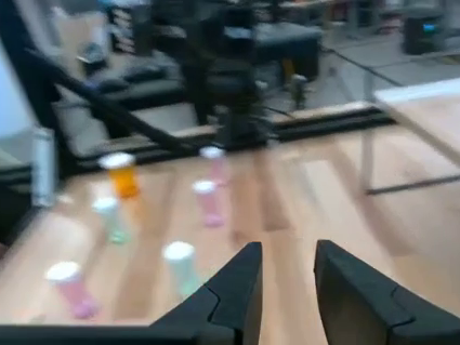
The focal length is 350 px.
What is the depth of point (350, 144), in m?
0.671
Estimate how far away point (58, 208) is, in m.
0.601
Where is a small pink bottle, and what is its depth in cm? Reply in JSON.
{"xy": [63, 275], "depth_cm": 34.4}
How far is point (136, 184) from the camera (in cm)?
60.8
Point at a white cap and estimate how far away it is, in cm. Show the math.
Pixel: (179, 252)
Edge pixels: (162, 251), (194, 251)
Span in the image = 194 - 162 = 32 px
Actual span ≈ 3.2 cm
Distance = focal length · actual span / span in the image = 350 · 3.2 / 32 = 35.0 cm
